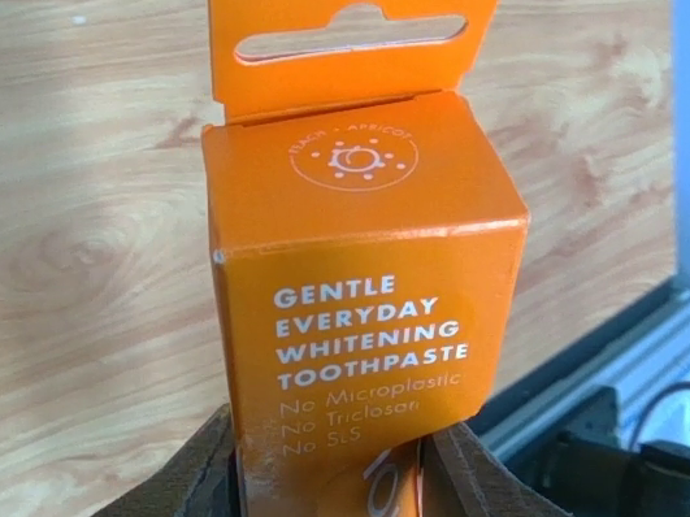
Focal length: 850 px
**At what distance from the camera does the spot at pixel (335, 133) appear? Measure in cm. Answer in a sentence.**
The camera sees the spot at pixel (335, 133) at a depth of 11.0cm.

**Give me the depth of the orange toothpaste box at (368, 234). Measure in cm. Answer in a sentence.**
The camera is separated from the orange toothpaste box at (368, 234) by 9.6cm.

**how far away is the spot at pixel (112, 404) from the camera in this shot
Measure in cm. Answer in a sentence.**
The spot at pixel (112, 404) sits 33.6cm from the camera.

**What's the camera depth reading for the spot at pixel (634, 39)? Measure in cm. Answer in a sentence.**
The z-distance from the camera to the spot at pixel (634, 39) is 65.2cm.

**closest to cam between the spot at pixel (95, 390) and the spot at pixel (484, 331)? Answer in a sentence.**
Of the spot at pixel (95, 390) and the spot at pixel (484, 331), the one in front from the camera's view is the spot at pixel (484, 331).

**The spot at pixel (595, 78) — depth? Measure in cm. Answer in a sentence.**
The distance from the camera to the spot at pixel (595, 78) is 61.2cm.

